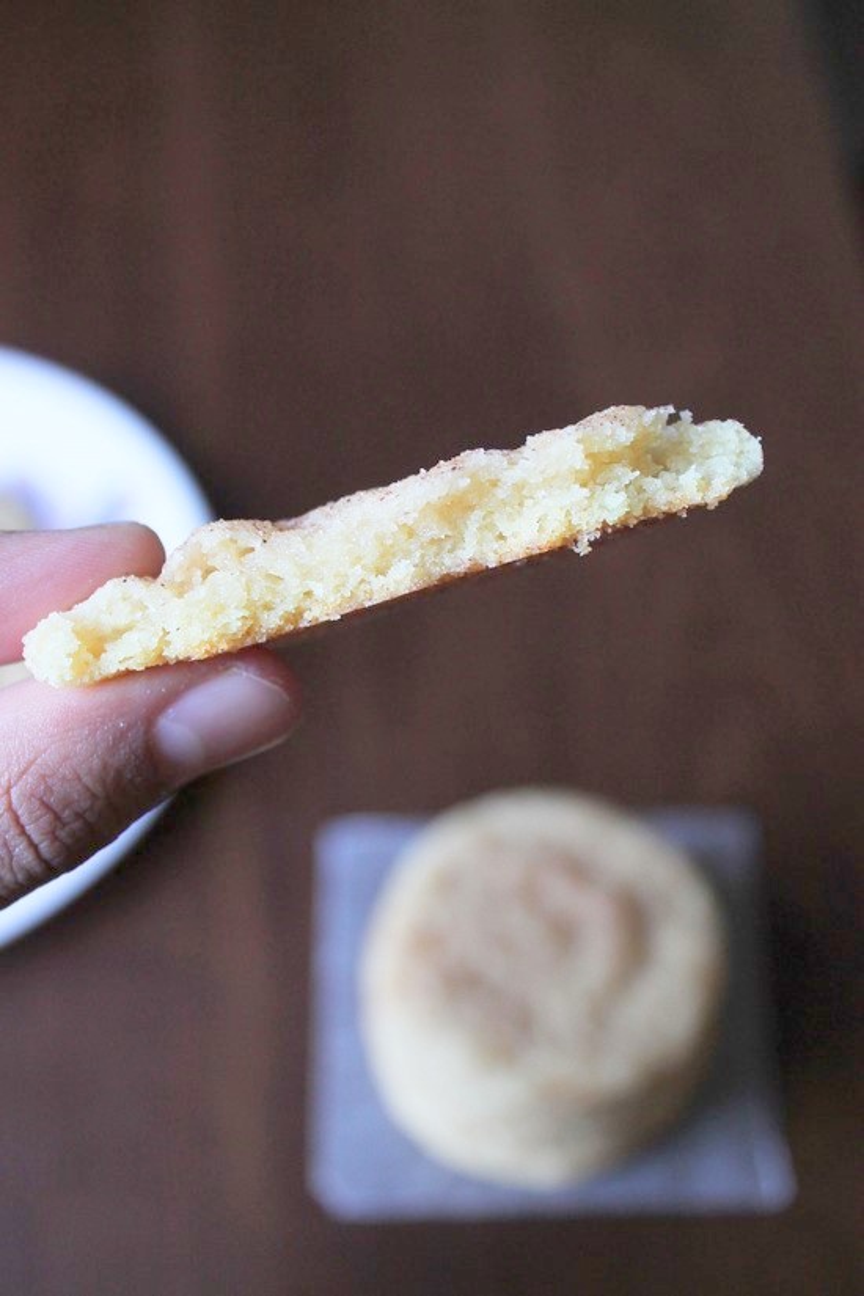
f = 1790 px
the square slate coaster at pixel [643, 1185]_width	4 inches
